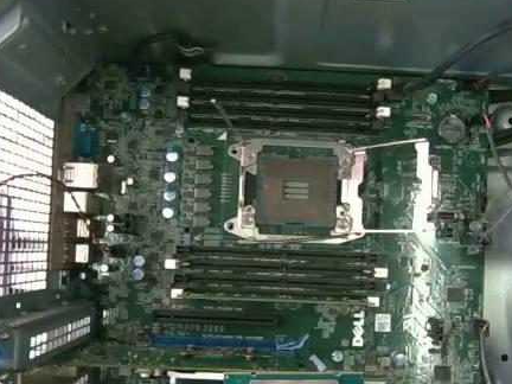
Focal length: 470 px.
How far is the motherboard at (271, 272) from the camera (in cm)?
34.8
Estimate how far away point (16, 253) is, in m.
0.27
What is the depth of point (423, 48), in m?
0.31
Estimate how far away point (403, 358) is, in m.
0.35
